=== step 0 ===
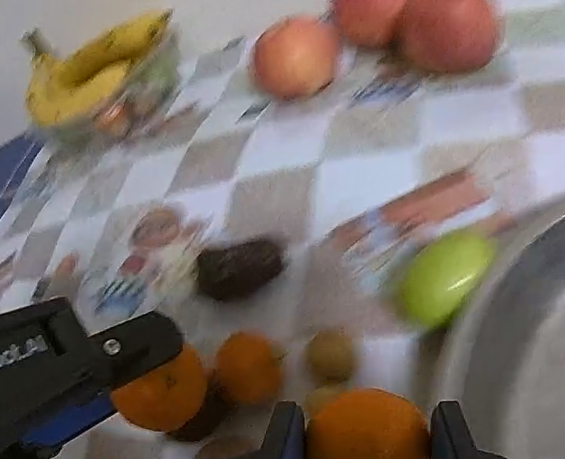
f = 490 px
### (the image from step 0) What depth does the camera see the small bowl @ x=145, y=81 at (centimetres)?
47.8 cm from the camera.

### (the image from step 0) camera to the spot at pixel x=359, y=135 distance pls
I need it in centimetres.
Close to 31.9 cm.

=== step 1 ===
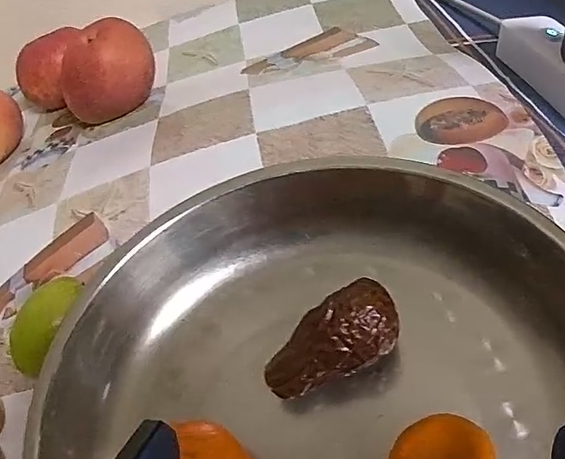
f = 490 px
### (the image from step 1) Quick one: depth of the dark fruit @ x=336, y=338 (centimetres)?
16.3 cm, roughly.

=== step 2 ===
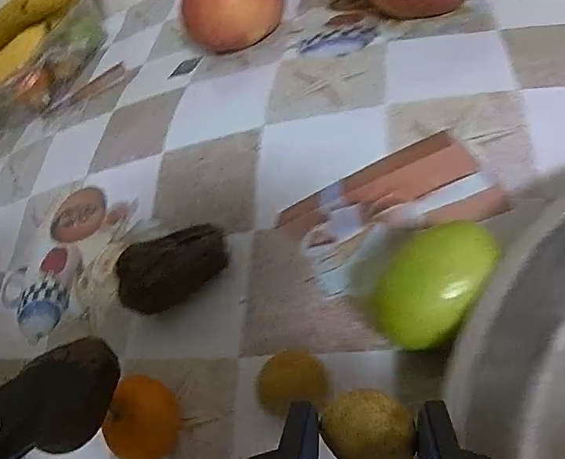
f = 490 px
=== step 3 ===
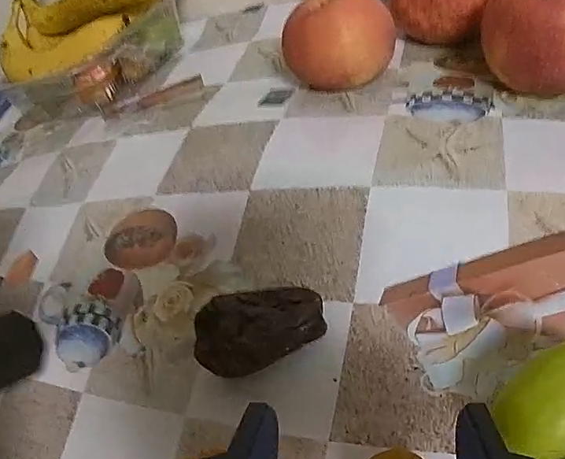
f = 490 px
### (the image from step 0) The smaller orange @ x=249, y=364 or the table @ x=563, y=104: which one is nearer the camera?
The closer one is the smaller orange.

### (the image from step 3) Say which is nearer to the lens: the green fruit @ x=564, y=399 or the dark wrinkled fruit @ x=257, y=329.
The green fruit is in front.

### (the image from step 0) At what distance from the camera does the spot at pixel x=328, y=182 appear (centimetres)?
Maybe 30.4 cm.

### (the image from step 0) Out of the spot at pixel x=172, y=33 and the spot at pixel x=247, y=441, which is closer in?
The spot at pixel x=247, y=441 is nearer.

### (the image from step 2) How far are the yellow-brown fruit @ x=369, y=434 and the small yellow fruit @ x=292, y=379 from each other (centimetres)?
approx 5.8 cm

